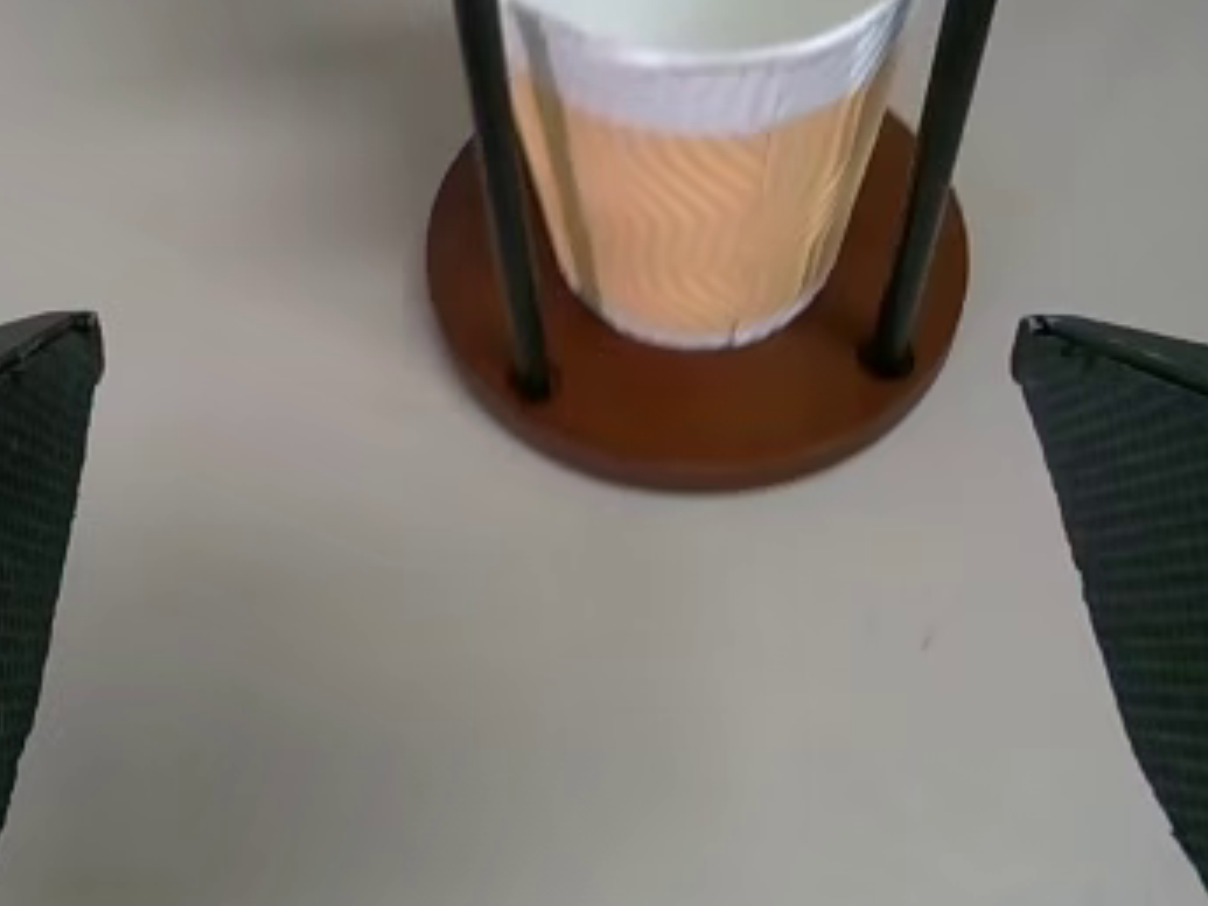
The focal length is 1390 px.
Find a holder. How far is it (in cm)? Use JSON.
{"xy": [803, 400], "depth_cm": 25.1}
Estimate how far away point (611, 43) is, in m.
0.19
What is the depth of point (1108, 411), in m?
0.09
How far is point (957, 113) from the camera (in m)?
0.20
